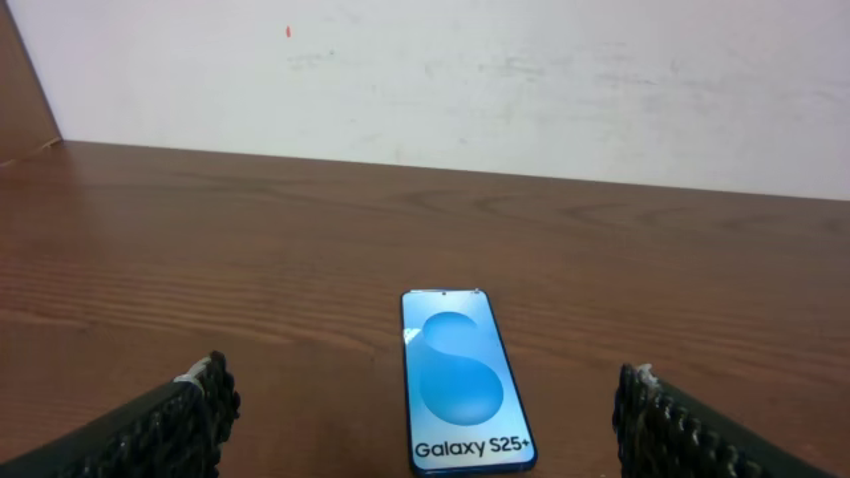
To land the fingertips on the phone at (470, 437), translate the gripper three centimetres right, fifteen centimetres down and eleven centimetres forward.
